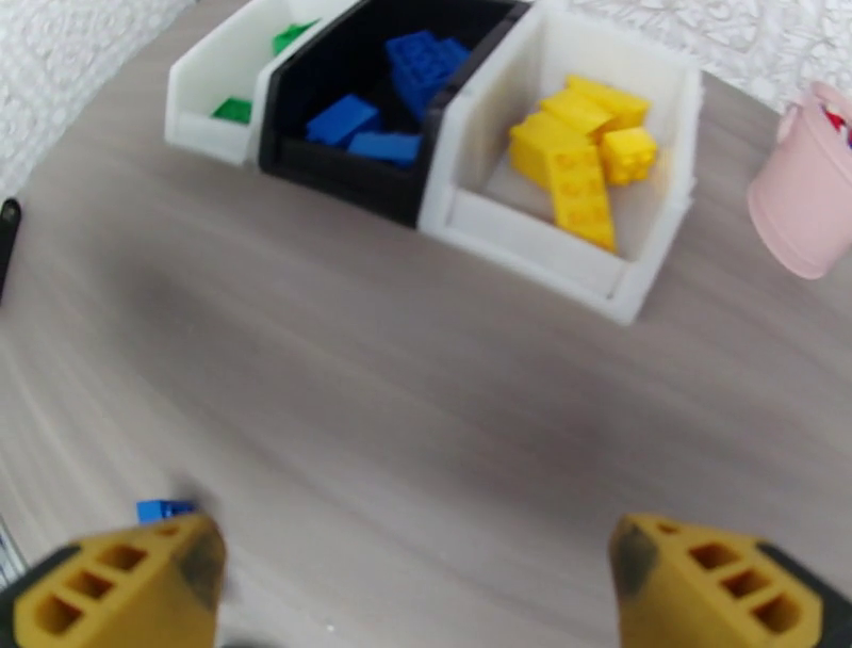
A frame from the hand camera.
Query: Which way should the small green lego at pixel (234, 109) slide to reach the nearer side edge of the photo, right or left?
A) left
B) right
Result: A
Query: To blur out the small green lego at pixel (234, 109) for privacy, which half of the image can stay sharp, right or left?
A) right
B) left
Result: A
